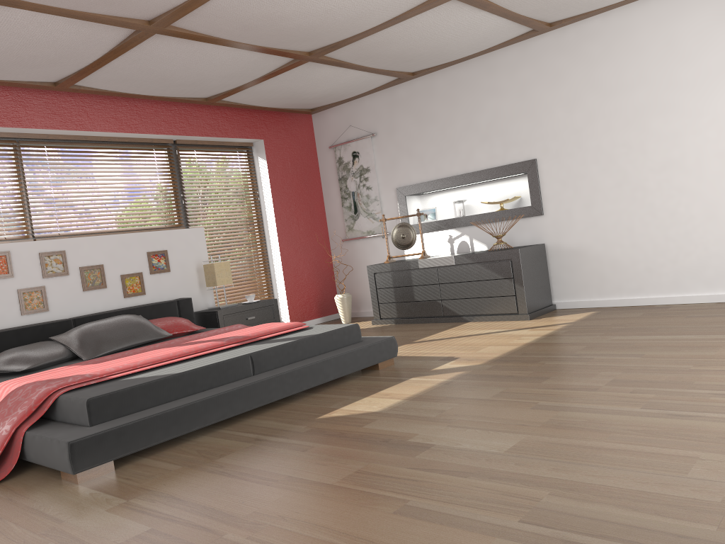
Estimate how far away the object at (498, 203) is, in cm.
606.9
